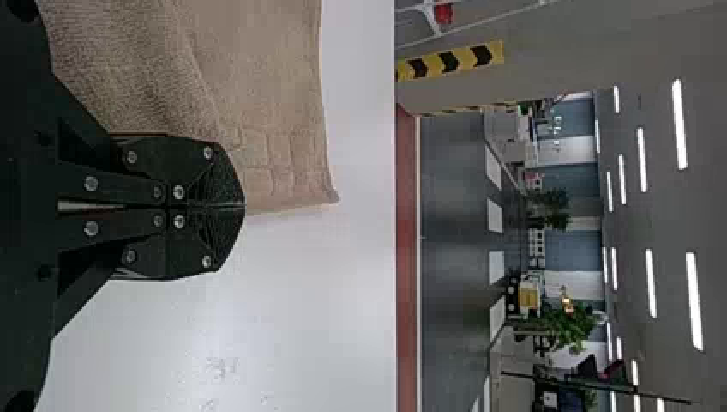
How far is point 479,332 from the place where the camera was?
17.428 ft

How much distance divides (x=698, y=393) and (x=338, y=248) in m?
6.847

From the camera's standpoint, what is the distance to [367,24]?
19.61 inches

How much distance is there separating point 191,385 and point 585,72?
103.35 inches

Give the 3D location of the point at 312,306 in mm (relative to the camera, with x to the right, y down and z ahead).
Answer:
(-54, 99, 360)

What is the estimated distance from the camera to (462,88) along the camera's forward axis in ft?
8.186

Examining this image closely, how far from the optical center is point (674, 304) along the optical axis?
227.04 inches

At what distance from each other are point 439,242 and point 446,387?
1.439 meters

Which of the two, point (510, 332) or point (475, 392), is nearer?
point (475, 392)

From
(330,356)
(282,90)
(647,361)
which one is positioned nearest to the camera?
(282,90)

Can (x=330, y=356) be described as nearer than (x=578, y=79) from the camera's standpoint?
Yes

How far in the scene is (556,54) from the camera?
80.09 inches

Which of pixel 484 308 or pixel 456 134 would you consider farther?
pixel 484 308

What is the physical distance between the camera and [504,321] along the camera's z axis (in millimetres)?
7834

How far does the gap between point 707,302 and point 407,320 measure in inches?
169.01

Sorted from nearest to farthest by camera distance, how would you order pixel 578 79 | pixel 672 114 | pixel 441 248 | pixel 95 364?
pixel 95 364, pixel 578 79, pixel 441 248, pixel 672 114

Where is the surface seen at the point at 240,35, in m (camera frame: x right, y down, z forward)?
(-0.098, -0.129, 0.282)

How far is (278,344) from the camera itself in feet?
1.031

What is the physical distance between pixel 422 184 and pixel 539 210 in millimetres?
11017

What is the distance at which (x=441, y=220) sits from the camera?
3.804m

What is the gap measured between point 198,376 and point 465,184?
4.866 meters

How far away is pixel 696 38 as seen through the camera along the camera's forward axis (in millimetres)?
1893

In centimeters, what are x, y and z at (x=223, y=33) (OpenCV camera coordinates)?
(-10.6, -12.4, 26.9)
